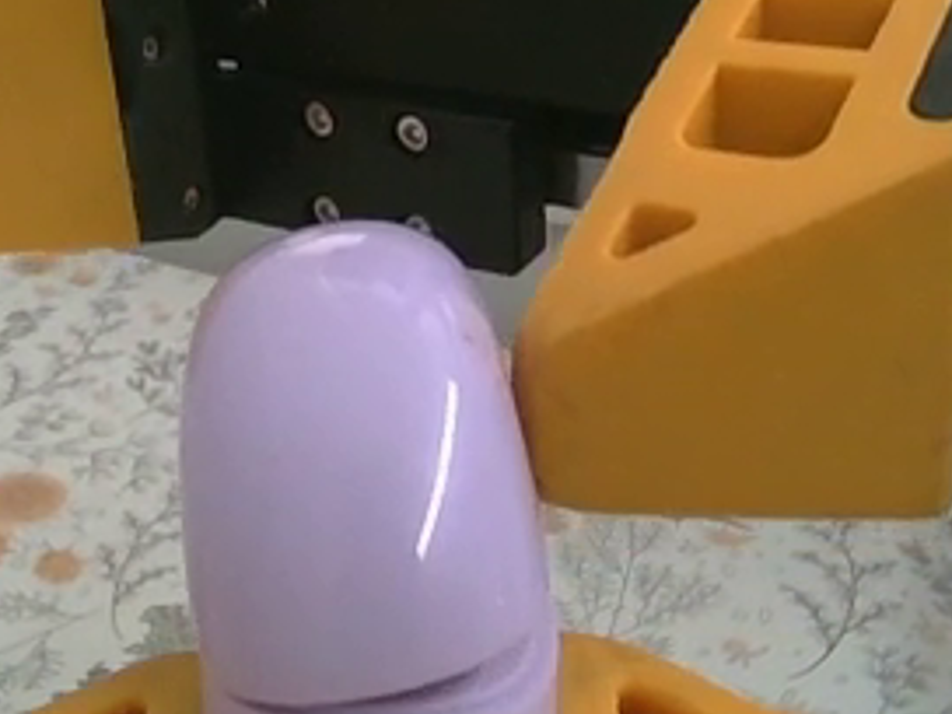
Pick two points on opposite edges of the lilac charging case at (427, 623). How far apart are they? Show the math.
True size ≈ 2.0 cm
Edge pixels: (196, 647), (555, 610)
Size in pixels = √((555 − 196)² + (647 − 610)²) = 361 px
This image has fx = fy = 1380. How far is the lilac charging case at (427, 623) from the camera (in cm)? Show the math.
Distance from the camera = focal length × true size ÷ size in pixels = 1380 × 2.0 ÷ 361 = 7.6 cm
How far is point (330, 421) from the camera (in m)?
0.07
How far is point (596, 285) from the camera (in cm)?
9.6
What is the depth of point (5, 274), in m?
0.84
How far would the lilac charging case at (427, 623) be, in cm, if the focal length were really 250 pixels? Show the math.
Distance from the camera = focal length × true size ÷ size in pixels = 250 × 2.0 ÷ 361 = 1.4 cm
